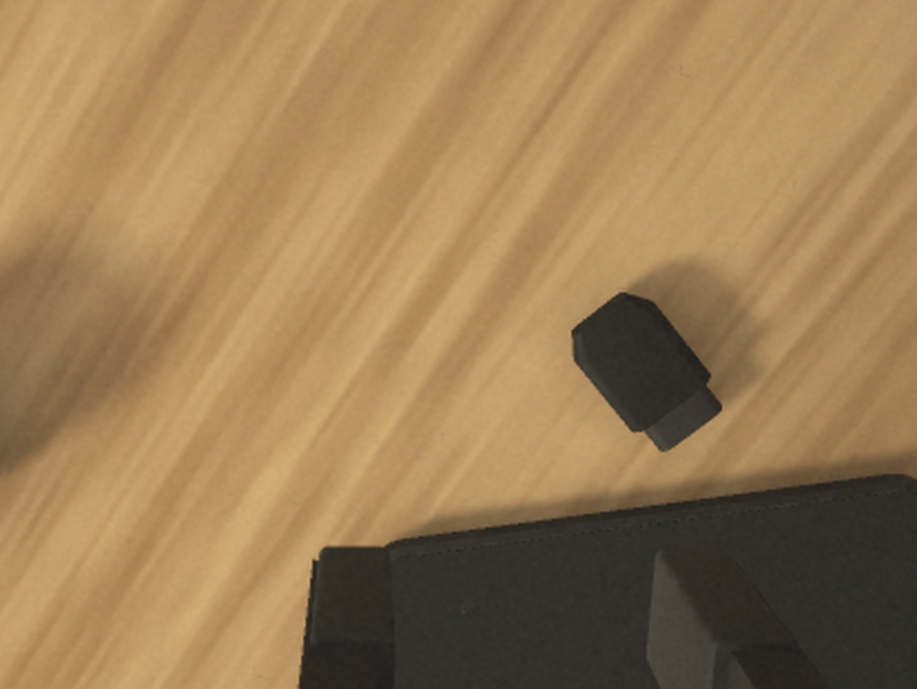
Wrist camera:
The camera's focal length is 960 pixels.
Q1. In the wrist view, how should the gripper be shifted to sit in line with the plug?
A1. Shift 4.6 centimeters to the right and 0.2 centimeters up.

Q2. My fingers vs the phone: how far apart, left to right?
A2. Best guess: 3.2 centimeters to the right.

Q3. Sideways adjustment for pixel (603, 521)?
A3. I'd say 3.9 centimeters to the right.

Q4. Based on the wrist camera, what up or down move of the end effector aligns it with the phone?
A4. Just 6.2 centimeters down.

